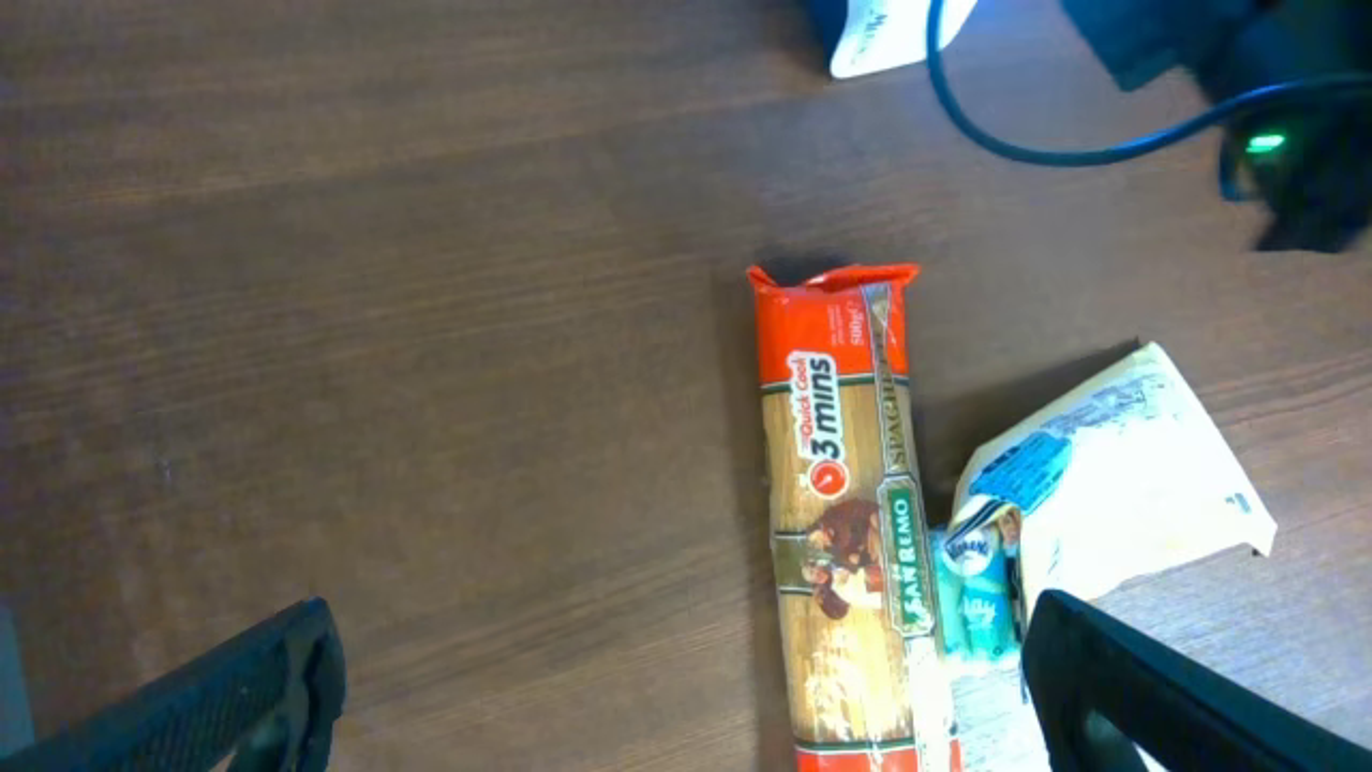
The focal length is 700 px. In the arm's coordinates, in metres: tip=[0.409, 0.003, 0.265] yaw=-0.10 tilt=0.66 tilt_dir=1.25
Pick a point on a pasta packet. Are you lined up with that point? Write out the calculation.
Pasta packet: at (849, 537)
Going straight down, the gripper lands at: (595, 546)
Offset right in the picture ≈ 0.126 m
Offset up in the picture ≈ 0.007 m
Picture right, in the arm's axes = (cos(yaw), sin(yaw)) = (cos(-0.10), sin(-0.10)) = (0.995, -0.100)
Picture up, in the arm's axes = (-sin(yaw), cos(yaw)) = (0.100, 0.995)
Move = offset right × picture right + offset up × picture up = 0.126 × (0.995, -0.100) + 0.007 × (0.100, 0.995) = (0.126, -0.006) m
New position = tip + move = (0.409, 0.003) + (0.126, -0.006) = (0.535, -0.003) m
Distance to move = √(0.126² + (-0.006)²) = 0.126 m
Lined up (within 0.02 m)? 0.126 ≥ 0.02, so no
